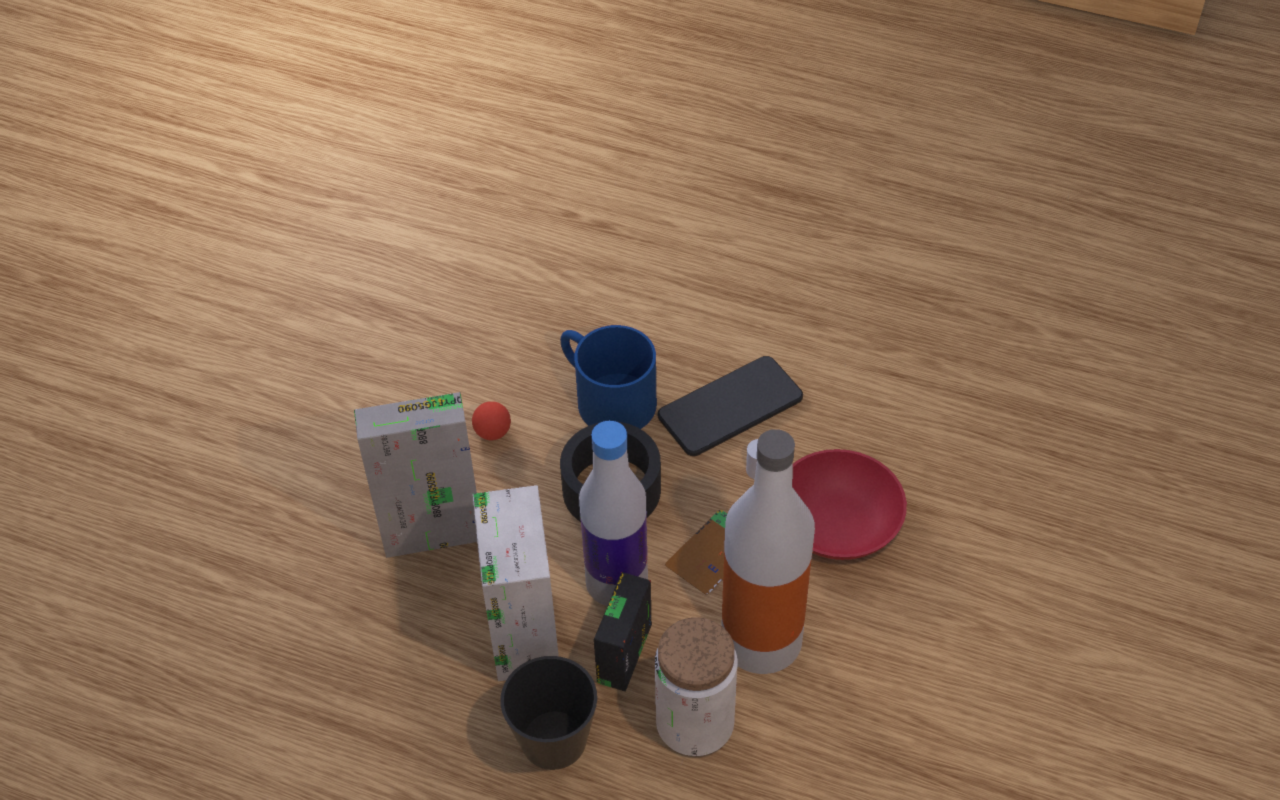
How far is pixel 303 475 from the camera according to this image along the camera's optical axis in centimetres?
172.5

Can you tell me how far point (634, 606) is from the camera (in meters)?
1.528

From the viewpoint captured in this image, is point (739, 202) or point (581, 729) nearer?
point (581, 729)

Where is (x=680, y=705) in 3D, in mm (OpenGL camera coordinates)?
(34, -260, -1450)

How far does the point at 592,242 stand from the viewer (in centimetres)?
192.1

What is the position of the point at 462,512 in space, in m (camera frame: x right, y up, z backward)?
(-0.169, -0.107, -1.627)

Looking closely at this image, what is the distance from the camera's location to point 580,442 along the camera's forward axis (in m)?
1.684

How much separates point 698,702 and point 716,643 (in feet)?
0.170

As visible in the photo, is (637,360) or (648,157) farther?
(648,157)

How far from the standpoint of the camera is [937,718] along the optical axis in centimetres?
154.2

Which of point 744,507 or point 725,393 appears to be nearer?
point 744,507

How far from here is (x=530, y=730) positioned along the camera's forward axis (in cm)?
153.7

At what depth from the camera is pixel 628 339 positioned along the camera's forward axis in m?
1.749

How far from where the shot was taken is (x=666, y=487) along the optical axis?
67.22 inches

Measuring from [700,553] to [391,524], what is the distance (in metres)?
0.299

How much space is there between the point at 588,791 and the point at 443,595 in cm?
24.9

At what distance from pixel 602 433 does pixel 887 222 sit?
61.1 centimetres
